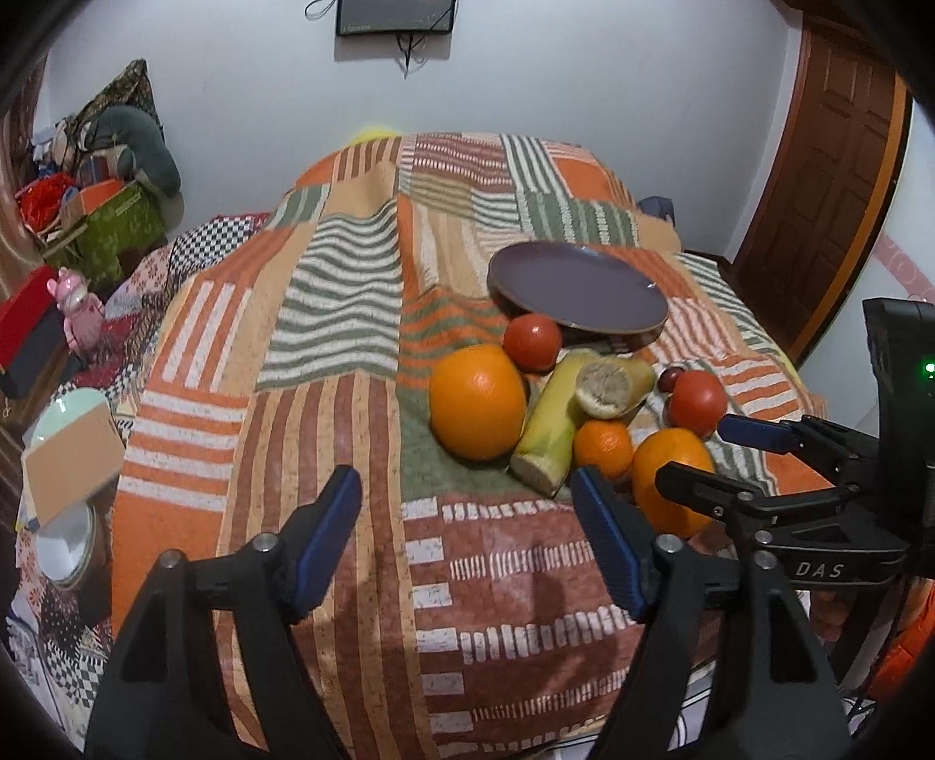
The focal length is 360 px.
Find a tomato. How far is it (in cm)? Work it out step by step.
Pixel: (533, 336)
Edges: (502, 340), (561, 345)
Size in pixels = √((561 - 502)² + (345 - 340)²) = 59 px
Actual size ≈ 4.6 cm
Distance = focal length × actual size / size in pixels = 360 × 4.6 / 59 = 28.1 cm
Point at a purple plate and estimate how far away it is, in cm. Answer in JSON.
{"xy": [592, 291], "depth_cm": 36.6}
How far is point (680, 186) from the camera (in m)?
1.437
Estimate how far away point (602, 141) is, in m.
1.235
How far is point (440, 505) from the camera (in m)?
0.179
